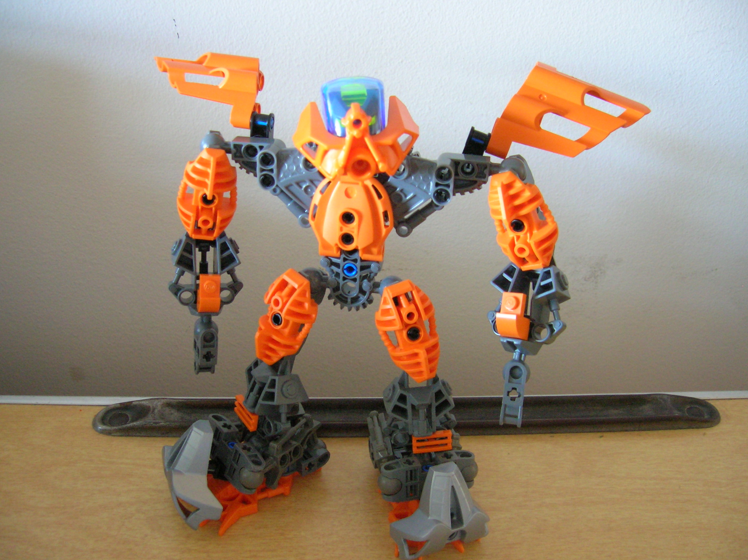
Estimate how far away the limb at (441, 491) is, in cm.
29.9
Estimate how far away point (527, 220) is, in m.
0.26
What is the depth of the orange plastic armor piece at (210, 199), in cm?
28.1
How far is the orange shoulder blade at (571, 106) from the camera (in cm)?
25.9
